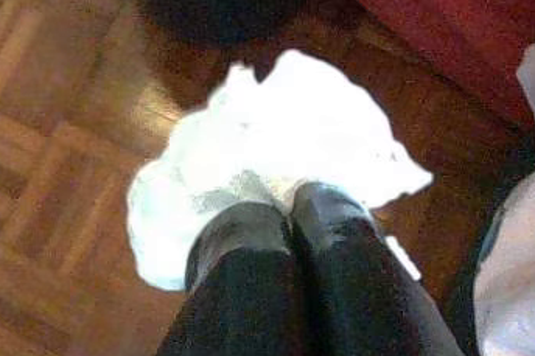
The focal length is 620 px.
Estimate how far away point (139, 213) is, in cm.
10.7
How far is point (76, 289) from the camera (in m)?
0.663
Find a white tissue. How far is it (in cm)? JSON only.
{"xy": [288, 131], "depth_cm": 10.7}
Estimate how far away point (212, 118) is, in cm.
11.0
